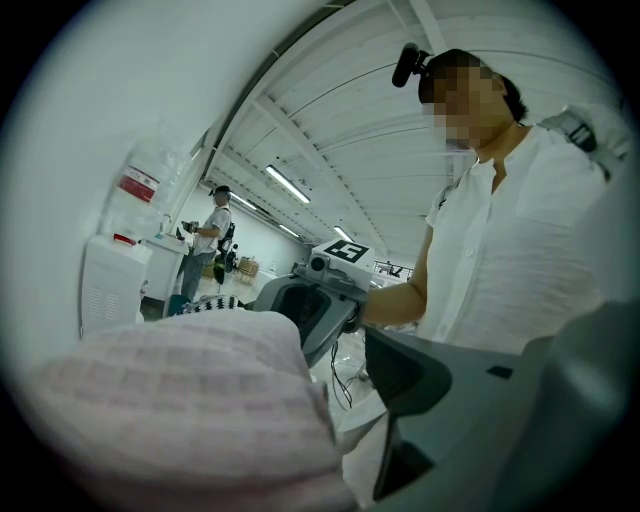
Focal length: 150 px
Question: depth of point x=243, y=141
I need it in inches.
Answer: About 92.3 in.

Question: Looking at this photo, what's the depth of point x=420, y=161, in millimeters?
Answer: Around 1562 mm.

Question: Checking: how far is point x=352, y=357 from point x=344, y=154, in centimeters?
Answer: Looks like 336.3 cm.

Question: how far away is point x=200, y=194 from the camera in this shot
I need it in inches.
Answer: It's about 157.1 in away.

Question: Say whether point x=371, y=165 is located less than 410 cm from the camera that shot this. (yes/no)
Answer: yes

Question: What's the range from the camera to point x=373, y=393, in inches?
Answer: I'd say 55.8 in.

